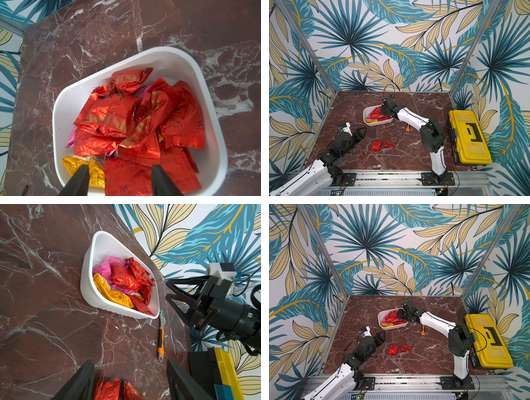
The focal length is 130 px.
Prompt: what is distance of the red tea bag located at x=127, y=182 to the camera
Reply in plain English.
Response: I'd say 146 millimetres.

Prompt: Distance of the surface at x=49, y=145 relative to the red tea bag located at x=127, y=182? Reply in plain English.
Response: Around 271 millimetres, point to point.

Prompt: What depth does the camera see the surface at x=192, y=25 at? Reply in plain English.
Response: Somewhere near 213 millimetres.

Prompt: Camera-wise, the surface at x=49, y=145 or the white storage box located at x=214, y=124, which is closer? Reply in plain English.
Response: The white storage box located at x=214, y=124, I think.

